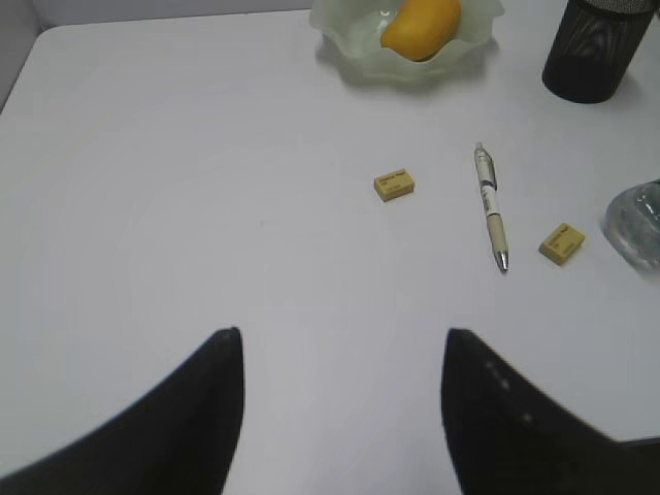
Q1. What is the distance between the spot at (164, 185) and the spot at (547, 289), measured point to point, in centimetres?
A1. 34.3 cm

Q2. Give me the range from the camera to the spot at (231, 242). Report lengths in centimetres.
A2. 42.9 cm

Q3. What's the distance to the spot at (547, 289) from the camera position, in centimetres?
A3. 39.7 cm

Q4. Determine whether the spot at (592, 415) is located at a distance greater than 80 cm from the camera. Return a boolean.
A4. false

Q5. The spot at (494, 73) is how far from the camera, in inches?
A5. 22.6 in

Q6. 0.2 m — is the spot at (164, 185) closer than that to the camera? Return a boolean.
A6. false

